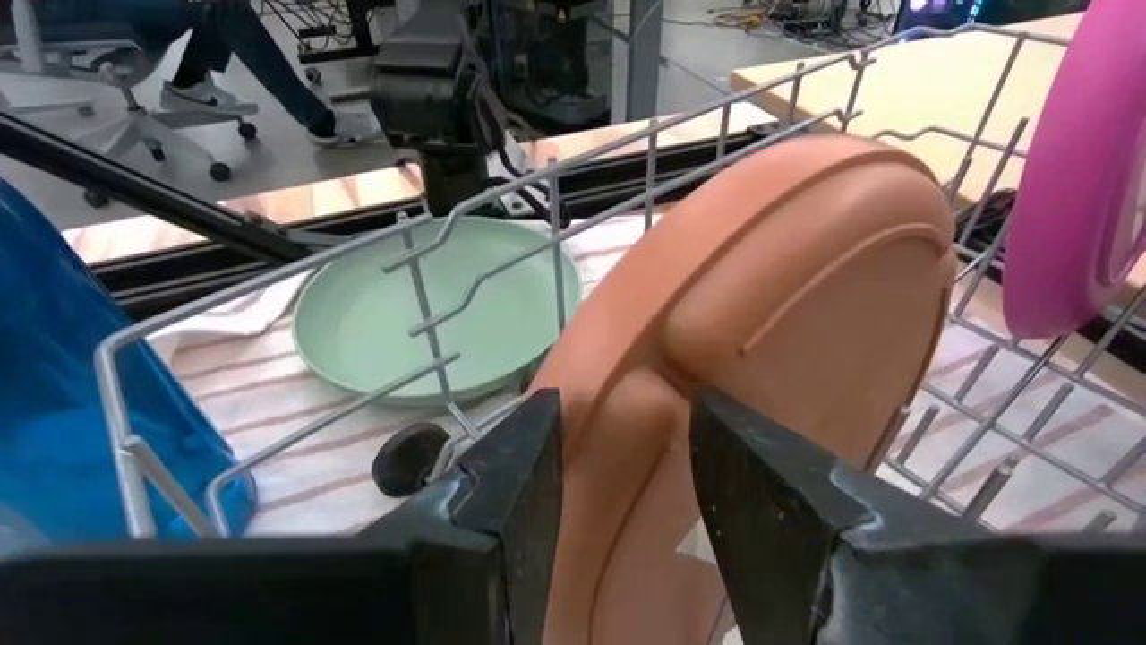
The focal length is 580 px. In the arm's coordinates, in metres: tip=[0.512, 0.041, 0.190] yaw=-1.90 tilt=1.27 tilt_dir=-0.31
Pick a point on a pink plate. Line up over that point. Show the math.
Pink plate: pixel (1077, 240)
Spot straight below the gripper: (629, 415)
Offset right in the image ≈ 0.205 m
Offset up in the image ≈ 0.141 m
Image right, in the arm's axes = (cos(yaw), sin(yaw)) = (cos(-1.90), sin(-1.90)) = (-0.323, -0.946)
Image up, in the arm's axes = (-sin(yaw), cos(yaw)) = (0.946, -0.323)
Move = offset right × image right + offset up × image up = 0.205 × (-0.323, -0.946) + 0.141 × (0.946, -0.323) = (0.067, -0.239) m
Goal = tip + move = (0.512, 0.041) + (0.067, -0.239) = (0.579, -0.198) m
Distance to move = √(0.067² + (-0.239)²) = 0.248 m
Lined up already (within 0.02 m)? 0.248 ≥ 0.02, so no
